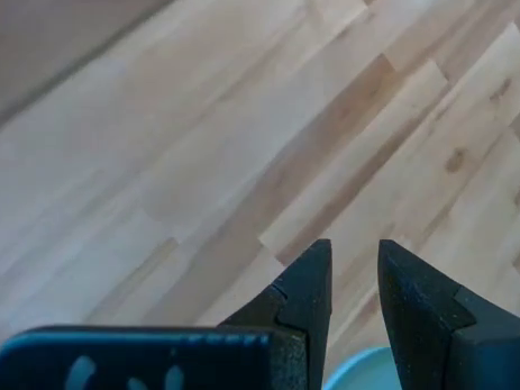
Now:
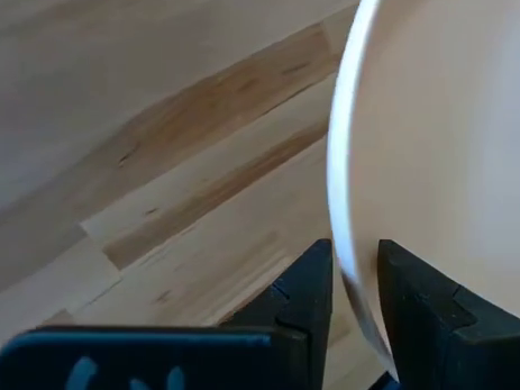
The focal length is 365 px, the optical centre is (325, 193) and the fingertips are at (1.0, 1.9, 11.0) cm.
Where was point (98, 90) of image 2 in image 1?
[254, 141]
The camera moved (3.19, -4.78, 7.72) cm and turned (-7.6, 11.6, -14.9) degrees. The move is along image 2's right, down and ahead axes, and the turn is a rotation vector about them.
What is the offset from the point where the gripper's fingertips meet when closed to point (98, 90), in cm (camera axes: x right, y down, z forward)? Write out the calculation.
Same point in image 1: (254, 141)
Lens distortion: small
With the camera's turn undone = (254, 141) rotated by (7.6, -11.6, 14.9) degrees = (194, 58)
Shift in x = 194 - 98 = 96 px
Pixels from centre = 194 - 325 = -131 px
Depth = (focal length · move right - pixels from centre · move ahead) / shift = (365 · 3.19 - (-131) · 7.72) / 96 = (1164.35 - (-1011.32)) / 96 = 2175.67 / 96 = 22.7 cm
Right of the camera ≈ -14.4 cm
Down from the camera ≈ -6.4 cm
Offset = (right, down, depth) - fingertips = (-14.4, -6.4, 22.7) - (1.0, 1.9, 11.0) = (-15.4, -8.3, 11.7) cm
Is that point where the fingertips would close? no
